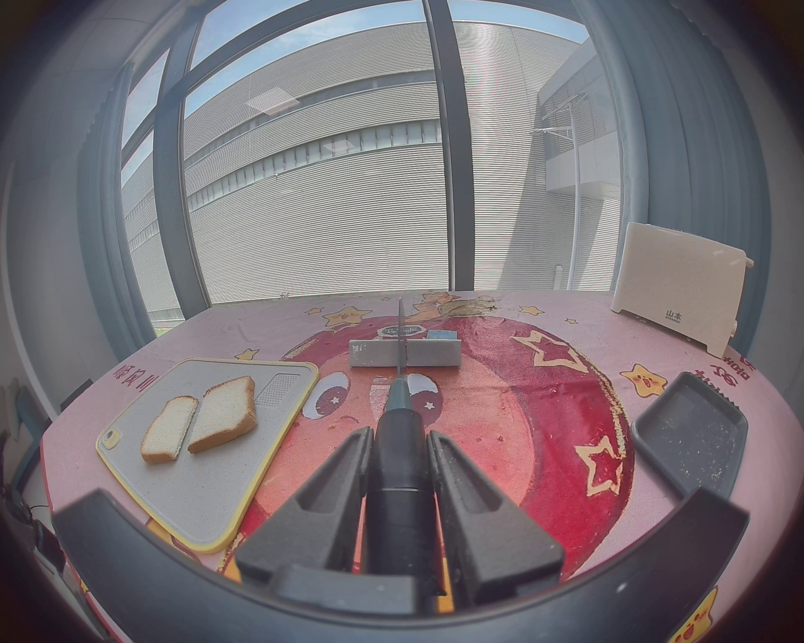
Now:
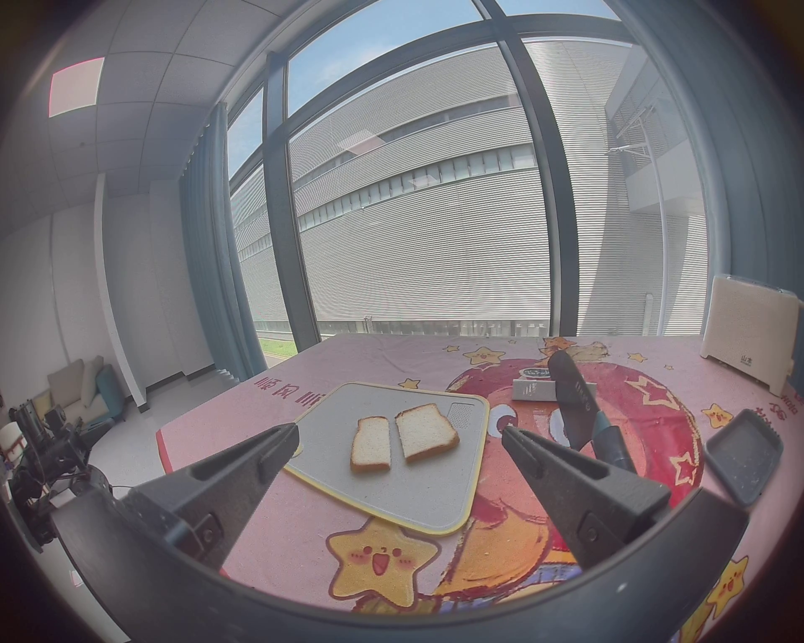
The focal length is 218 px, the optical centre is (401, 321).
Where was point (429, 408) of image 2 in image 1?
[240, 382]
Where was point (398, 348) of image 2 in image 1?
[258, 316]
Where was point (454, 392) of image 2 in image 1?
[289, 360]
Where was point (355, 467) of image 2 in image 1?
[144, 457]
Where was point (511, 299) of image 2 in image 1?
[406, 260]
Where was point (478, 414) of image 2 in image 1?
[298, 386]
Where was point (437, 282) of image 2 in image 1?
[328, 245]
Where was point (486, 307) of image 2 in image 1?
[381, 269]
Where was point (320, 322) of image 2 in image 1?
[213, 300]
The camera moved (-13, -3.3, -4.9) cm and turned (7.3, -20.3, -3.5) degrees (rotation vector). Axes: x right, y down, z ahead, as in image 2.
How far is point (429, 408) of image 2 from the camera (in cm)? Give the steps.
Match in image 1: (240, 382)
Lens distortion: too large to triangulate
Depth ~ 27.1 cm
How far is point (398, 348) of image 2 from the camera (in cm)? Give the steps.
Match in image 1: (258, 316)
Lens distortion: too large to triangulate
Depth ~ 52.2 cm
